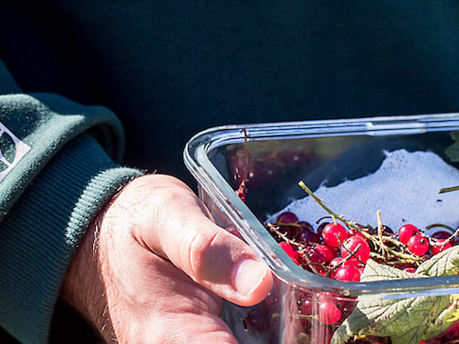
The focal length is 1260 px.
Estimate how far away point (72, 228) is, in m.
0.50
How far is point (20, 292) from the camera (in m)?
0.51
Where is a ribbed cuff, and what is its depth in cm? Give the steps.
Location: (48, 254)
Edges: (23, 342), (80, 135)
Size in the image = sqrt((80 - 23)^2 + (342 - 135)^2) = 215 px
Actual size: about 8.6 cm
Depth = focal length * actual size / size in the image = 1260 * 8.6 / 215 = 50.4 cm
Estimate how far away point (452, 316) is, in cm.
44.4
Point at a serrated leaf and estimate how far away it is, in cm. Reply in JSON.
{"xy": [423, 306], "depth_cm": 43.7}
